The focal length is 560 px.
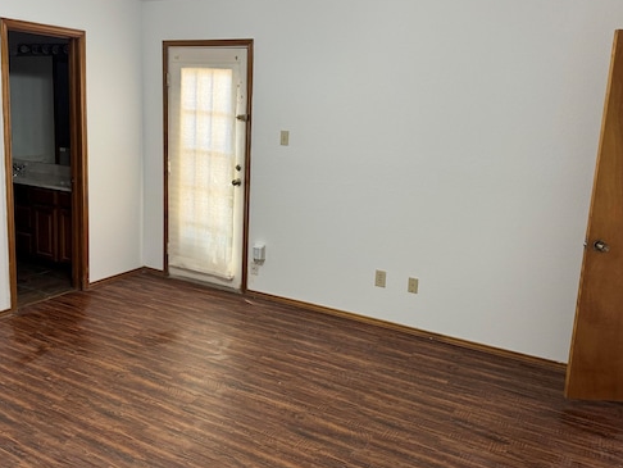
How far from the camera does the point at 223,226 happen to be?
4.62 meters

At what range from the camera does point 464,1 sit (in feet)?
11.4

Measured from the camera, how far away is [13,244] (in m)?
3.89

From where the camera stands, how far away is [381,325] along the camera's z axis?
4.12 meters

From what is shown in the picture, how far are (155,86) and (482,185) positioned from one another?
2839 millimetres

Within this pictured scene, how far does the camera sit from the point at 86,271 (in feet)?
14.8

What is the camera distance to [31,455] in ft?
8.03

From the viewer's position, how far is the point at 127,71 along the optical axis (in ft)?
15.0

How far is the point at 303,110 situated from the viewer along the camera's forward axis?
13.5 ft

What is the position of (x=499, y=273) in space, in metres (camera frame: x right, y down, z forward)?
(1.22, 0.25, 3.70)

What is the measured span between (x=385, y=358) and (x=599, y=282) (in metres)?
1.32

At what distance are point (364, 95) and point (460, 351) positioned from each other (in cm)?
186

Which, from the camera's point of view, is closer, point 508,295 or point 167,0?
point 508,295

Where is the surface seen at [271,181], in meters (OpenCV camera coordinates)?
(-0.32, -0.42, 4.35)

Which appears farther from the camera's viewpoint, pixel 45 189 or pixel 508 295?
pixel 45 189

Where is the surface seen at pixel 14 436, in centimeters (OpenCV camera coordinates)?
(-138, 94, 257)

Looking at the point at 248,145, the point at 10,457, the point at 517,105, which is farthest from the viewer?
the point at 248,145

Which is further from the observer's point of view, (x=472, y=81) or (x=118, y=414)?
(x=472, y=81)

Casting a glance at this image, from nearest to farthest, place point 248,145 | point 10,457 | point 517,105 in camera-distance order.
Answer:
point 10,457 → point 517,105 → point 248,145

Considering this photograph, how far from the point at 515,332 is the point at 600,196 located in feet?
3.65

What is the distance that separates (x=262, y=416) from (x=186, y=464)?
511 mm

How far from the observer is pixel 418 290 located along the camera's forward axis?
3.96 m

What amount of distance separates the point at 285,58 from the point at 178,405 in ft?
8.39
